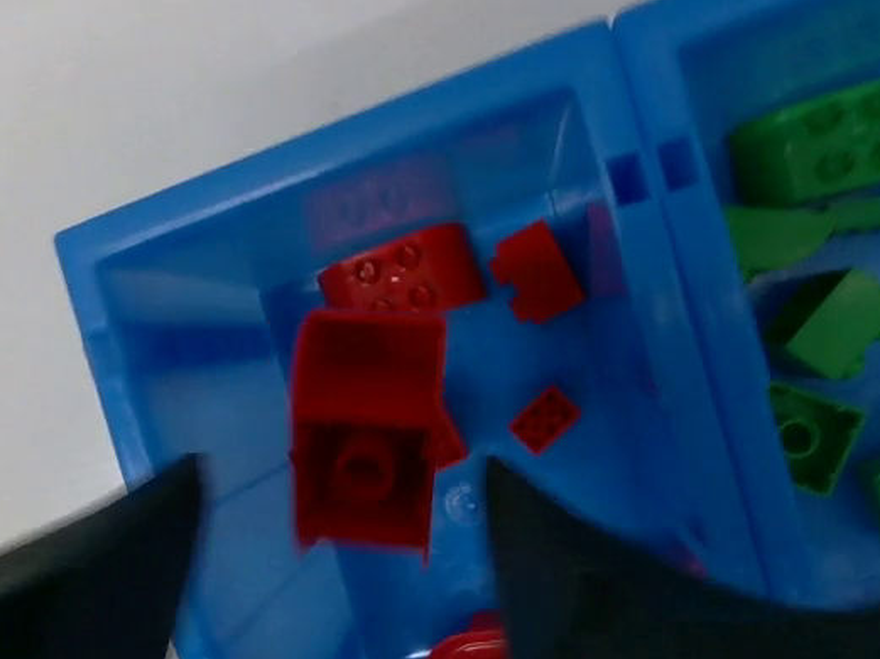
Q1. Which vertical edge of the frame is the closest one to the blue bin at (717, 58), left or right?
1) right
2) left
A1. 1)

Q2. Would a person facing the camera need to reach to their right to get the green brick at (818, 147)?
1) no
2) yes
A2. 1)

